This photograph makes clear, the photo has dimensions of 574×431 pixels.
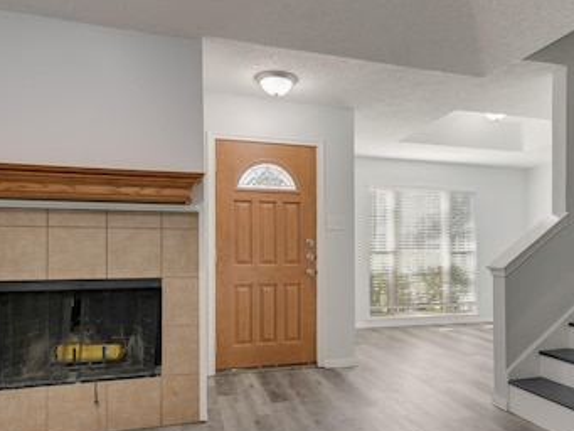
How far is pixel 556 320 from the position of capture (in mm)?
2898

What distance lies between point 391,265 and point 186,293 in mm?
3921

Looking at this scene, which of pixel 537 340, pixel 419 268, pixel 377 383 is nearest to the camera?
pixel 537 340

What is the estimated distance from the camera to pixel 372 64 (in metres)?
3.15

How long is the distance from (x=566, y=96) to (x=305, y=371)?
296cm

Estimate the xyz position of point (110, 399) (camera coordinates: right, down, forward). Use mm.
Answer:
(-1023, 1088, 2593)

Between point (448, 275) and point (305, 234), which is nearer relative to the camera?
point (305, 234)

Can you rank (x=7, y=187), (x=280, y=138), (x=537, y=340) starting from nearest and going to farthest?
(x=7, y=187), (x=537, y=340), (x=280, y=138)

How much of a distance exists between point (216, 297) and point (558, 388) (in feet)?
8.81

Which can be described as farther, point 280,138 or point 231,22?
point 280,138

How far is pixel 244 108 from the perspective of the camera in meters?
4.02

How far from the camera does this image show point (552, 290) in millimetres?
2901

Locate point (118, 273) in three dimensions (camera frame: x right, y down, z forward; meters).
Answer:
(-0.99, 0.36, 2.69)

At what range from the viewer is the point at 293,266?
4.04m

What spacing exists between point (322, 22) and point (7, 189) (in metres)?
1.96

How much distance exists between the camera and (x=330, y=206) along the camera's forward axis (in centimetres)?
409

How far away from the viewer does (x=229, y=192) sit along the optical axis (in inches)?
157

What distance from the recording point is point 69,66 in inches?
106

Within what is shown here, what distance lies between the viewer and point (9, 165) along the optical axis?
236 cm

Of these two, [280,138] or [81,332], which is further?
[280,138]

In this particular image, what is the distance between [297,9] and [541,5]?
1.37 m

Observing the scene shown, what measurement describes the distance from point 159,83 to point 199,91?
24cm

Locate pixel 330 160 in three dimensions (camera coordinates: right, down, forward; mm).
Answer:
(424, -492, 4128)
